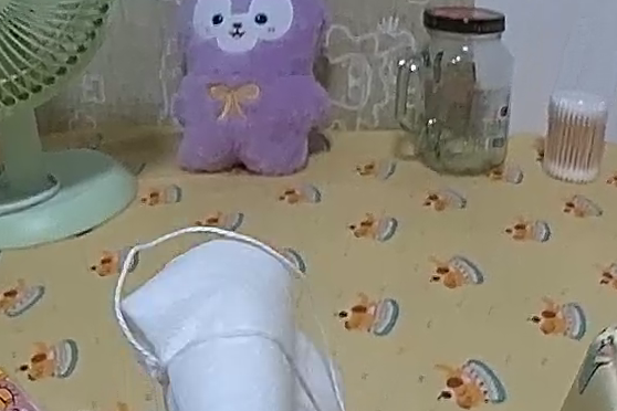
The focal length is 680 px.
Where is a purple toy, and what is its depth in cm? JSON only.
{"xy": [251, 102], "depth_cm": 56.4}
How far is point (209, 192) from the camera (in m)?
0.571
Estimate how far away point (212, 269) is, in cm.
14.5
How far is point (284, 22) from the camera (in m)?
0.554
